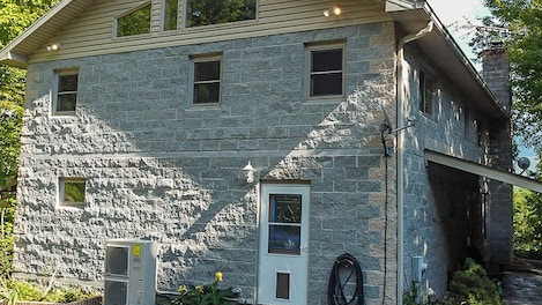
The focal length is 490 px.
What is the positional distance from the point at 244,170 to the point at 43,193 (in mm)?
4726

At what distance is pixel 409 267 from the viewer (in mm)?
7161

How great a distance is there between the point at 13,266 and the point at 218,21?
21.0 feet

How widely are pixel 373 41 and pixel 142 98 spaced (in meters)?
4.42

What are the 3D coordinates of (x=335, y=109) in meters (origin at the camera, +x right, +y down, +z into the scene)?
(0.98, -0.66, 7.33)

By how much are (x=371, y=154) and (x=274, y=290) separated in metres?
2.61

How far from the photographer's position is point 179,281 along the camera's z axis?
27.4 feet

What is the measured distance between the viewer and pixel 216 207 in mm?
8166

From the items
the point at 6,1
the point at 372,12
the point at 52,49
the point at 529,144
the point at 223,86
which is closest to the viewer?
the point at 372,12

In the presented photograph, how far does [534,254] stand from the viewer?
1733cm

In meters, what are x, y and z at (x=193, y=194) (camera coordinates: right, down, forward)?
(-1.30, 0.71, 8.40)

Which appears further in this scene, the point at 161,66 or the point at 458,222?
the point at 458,222

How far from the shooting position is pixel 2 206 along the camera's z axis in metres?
12.6

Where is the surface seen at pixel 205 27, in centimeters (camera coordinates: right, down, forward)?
(-114, -219, 860)

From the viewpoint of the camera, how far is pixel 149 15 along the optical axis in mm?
9301

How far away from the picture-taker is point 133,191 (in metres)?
9.02

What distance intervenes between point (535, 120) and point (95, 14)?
53.3 ft

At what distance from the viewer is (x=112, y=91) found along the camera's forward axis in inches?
374

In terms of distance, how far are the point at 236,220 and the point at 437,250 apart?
3.76 meters

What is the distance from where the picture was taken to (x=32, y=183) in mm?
10244

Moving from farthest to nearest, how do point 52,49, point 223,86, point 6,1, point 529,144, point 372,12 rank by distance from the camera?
point 529,144 → point 6,1 → point 52,49 → point 223,86 → point 372,12

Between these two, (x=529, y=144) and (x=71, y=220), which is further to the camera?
(x=529, y=144)

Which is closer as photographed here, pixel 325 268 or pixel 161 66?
pixel 325 268
